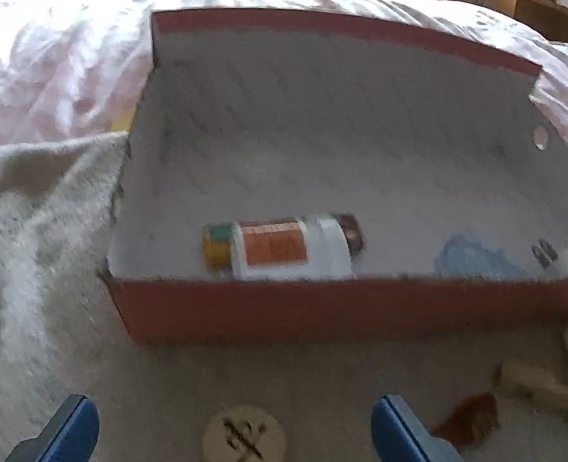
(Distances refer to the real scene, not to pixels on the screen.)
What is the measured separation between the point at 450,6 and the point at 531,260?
135.9cm

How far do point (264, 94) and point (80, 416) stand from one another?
0.223m

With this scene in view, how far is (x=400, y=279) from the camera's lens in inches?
5.27

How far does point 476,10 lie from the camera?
1.171 meters

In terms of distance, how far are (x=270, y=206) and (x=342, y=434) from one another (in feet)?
0.416

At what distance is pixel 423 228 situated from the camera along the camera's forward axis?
22.4 centimetres

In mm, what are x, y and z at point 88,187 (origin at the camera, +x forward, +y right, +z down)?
(227, -120, -30)

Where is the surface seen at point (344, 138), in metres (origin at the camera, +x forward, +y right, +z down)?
(0.279, 0.044, -0.067)

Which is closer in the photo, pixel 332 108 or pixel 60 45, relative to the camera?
pixel 332 108

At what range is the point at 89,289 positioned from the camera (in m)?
0.176

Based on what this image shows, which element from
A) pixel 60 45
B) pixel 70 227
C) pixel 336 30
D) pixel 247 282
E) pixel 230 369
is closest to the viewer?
pixel 247 282

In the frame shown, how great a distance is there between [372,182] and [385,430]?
17.4 cm

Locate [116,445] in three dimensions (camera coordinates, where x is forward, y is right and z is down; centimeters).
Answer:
(12.8, -6.4, 8.2)

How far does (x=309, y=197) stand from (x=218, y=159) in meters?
0.064

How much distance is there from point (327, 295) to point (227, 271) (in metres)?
0.062

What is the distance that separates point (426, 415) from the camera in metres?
0.151

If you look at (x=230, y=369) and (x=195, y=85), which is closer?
(x=230, y=369)

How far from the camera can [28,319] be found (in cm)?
15.8

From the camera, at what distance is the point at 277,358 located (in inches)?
6.41

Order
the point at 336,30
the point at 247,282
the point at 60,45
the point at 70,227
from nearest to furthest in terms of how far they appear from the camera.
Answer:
1. the point at 247,282
2. the point at 70,227
3. the point at 336,30
4. the point at 60,45

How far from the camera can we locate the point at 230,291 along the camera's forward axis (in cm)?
13.2

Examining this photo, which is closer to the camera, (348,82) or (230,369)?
(230,369)

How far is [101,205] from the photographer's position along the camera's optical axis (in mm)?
216
